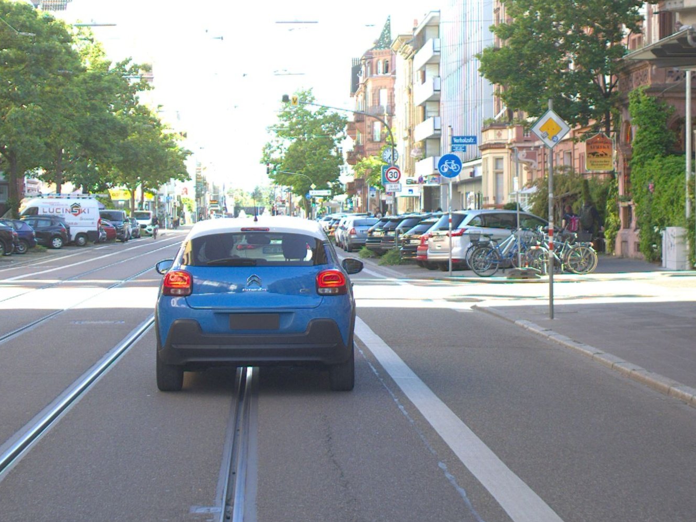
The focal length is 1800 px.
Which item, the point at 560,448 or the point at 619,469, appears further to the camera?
the point at 560,448

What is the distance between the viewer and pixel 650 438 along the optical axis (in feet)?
42.3

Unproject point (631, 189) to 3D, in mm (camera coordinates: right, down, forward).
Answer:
(8460, -2129, 54001)

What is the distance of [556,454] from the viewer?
11.7 meters

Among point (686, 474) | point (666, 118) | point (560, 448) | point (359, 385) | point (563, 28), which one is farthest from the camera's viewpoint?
point (563, 28)

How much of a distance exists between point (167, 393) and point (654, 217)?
3497 cm

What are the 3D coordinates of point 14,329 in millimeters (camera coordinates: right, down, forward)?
(-4436, 910, 23881)

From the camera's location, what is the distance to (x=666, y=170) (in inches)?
1859

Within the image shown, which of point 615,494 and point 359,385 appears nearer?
point 615,494

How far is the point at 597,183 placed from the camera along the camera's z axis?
2459 inches

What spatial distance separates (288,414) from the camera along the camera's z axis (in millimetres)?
13644

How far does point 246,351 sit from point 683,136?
3575 centimetres

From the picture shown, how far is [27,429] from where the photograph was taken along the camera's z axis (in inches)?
498

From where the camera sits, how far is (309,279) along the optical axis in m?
14.7

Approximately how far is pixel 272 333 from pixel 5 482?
435 centimetres

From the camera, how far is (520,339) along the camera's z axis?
2212 cm

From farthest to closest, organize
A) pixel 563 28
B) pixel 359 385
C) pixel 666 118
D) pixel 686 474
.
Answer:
pixel 563 28 > pixel 666 118 > pixel 359 385 > pixel 686 474

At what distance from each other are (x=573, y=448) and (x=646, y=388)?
4.80m

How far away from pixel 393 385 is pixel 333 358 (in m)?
1.56

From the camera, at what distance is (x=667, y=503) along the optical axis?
32.2 feet

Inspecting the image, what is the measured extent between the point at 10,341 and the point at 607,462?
11977 millimetres

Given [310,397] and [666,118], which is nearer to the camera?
[310,397]

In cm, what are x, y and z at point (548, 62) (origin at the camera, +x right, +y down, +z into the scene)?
(589, -578, 5297)
